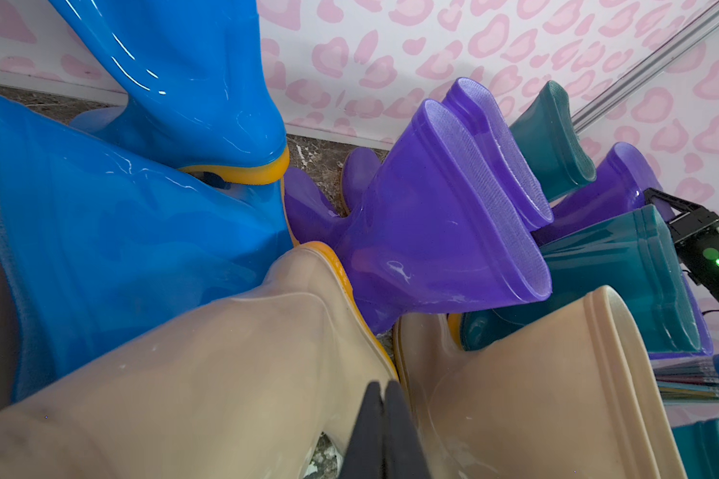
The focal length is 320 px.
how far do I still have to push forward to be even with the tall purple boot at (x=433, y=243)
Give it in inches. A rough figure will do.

7 inches.

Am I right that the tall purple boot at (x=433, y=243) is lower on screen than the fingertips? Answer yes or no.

No.

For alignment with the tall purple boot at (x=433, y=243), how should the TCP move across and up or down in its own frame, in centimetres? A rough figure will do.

Right 4 centimetres; down 6 centimetres.

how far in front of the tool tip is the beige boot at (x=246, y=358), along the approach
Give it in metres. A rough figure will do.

0.05 metres.

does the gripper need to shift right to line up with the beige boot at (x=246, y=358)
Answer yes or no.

No.

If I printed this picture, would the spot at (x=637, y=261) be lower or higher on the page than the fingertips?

Higher.

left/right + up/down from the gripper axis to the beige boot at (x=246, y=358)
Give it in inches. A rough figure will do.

Left 3 inches; down 2 inches.

